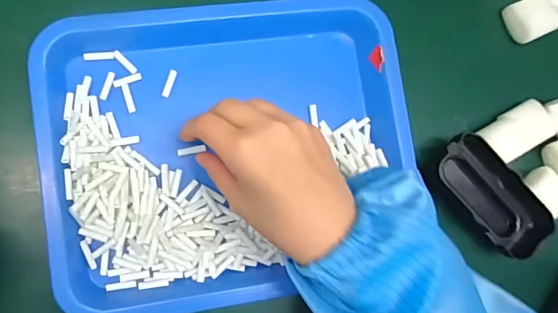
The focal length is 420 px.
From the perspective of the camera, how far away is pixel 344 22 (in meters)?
0.359

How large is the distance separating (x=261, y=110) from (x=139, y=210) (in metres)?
0.119

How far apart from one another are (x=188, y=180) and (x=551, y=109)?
0.322 m

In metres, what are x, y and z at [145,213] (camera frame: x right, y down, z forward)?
(-0.100, 0.042, 0.300)

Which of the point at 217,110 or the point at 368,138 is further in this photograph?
the point at 368,138

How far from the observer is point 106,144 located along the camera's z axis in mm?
297

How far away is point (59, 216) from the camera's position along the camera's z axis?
27.4cm

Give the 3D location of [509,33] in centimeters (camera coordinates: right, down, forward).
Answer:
(20.6, -11.3, 42.6)

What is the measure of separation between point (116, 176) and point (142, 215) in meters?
0.035

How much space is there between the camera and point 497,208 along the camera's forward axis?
1.315 feet

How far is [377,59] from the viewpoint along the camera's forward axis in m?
0.359

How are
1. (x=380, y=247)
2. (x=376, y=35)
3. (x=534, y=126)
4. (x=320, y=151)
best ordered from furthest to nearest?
(x=534, y=126) → (x=376, y=35) → (x=320, y=151) → (x=380, y=247)

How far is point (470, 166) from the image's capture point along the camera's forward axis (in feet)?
1.307

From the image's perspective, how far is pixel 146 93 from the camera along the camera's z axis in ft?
1.047

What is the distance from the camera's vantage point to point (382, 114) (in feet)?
1.185

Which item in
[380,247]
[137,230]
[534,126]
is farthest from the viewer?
[534,126]

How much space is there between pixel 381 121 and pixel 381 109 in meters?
0.010

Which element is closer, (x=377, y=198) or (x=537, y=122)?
(x=377, y=198)

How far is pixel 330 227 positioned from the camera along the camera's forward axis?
0.807ft

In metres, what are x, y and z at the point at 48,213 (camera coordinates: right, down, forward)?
(-0.160, 0.040, 0.269)

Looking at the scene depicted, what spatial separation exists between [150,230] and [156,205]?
0.020 meters

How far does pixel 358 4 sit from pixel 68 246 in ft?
0.969

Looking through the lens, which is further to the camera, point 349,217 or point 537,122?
point 537,122
